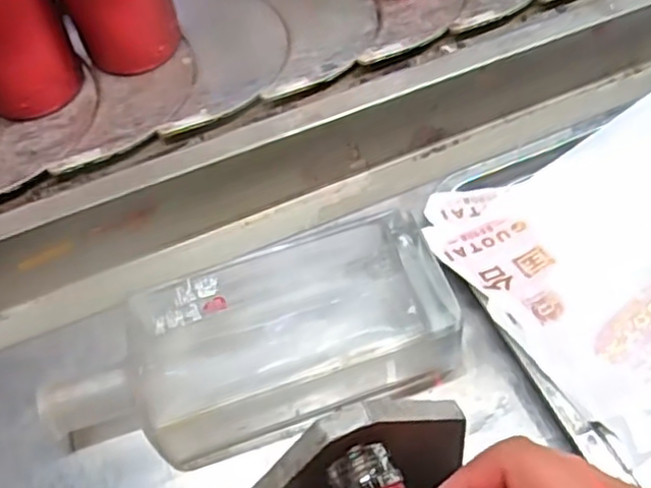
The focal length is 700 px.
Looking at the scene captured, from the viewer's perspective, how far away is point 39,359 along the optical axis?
1.403 feet

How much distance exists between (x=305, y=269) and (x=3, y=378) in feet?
0.64

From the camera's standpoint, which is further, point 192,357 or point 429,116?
point 429,116

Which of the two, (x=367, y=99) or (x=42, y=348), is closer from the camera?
(x=42, y=348)

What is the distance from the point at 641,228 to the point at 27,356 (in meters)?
0.39

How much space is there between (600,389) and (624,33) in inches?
11.64

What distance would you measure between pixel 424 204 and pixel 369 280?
0.08 metres

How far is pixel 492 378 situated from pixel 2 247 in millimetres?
317

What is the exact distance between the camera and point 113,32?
506 millimetres

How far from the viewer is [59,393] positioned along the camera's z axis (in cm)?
37.4

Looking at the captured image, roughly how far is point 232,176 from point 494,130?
209 mm

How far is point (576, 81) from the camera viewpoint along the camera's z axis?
1.771 ft

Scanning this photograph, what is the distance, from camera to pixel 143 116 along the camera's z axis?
1.629ft

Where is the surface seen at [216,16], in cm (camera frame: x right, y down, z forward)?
(-8.9, -18.5, 56.3)

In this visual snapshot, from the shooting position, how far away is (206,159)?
1.516 ft

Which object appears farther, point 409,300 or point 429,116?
point 429,116

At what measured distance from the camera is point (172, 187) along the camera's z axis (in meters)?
0.46

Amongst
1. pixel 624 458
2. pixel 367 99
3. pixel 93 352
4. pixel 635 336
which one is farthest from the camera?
pixel 367 99

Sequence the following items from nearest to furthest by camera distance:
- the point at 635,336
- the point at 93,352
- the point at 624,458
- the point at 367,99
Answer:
the point at 624,458 < the point at 635,336 < the point at 93,352 < the point at 367,99

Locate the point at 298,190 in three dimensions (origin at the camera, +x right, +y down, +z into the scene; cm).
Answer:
(-2.0, -4.0, 51.5)

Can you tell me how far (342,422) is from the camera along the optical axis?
0.25 m

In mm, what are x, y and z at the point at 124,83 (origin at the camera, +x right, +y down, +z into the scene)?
(-152, -121, 526)

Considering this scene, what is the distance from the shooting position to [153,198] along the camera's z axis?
463 mm
